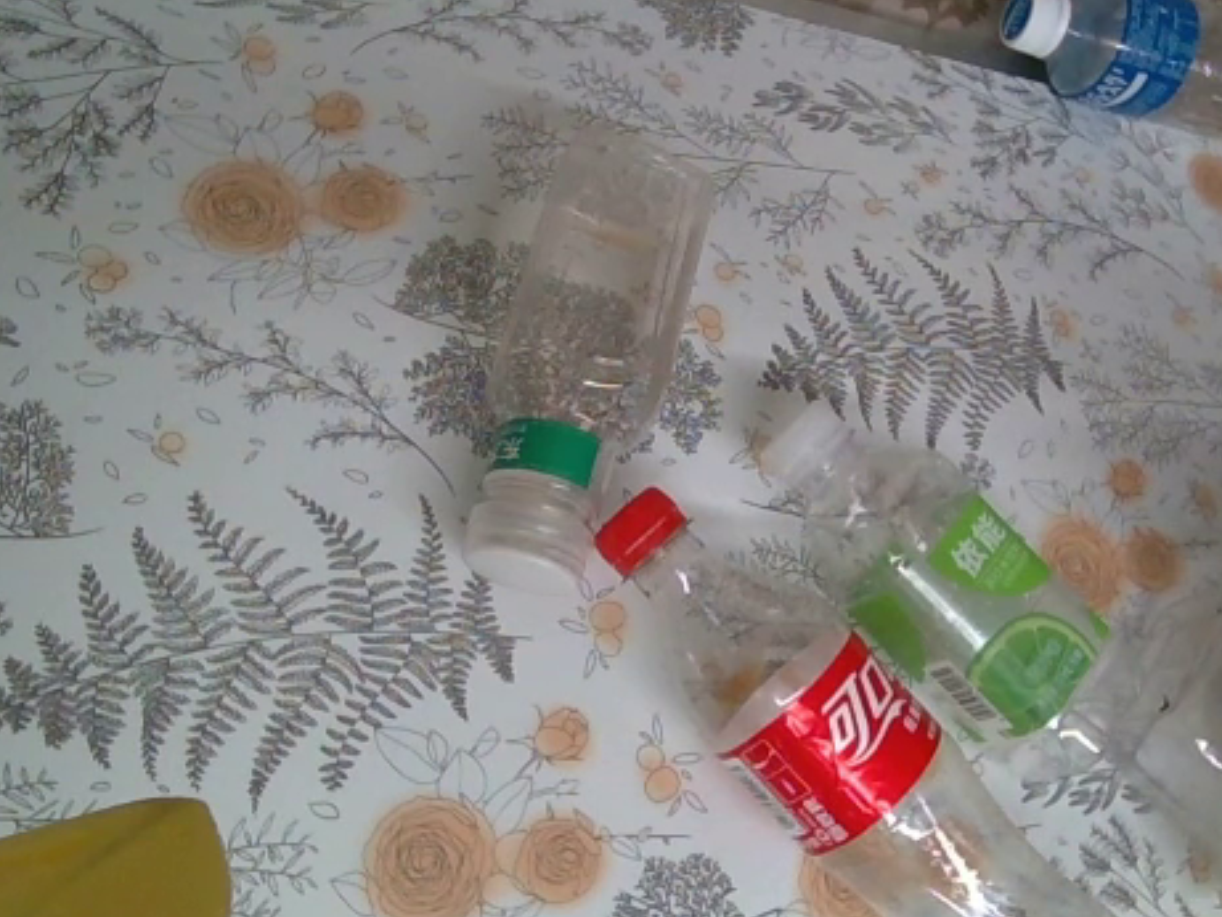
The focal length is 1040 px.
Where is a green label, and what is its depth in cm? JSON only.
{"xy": [552, 449], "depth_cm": 33.3}
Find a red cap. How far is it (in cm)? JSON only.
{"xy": [650, 518], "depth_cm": 34.1}
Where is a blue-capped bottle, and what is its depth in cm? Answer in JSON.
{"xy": [1127, 46], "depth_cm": 50.3}
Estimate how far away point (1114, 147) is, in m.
0.556
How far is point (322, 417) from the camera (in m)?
0.358
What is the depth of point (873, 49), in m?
0.515
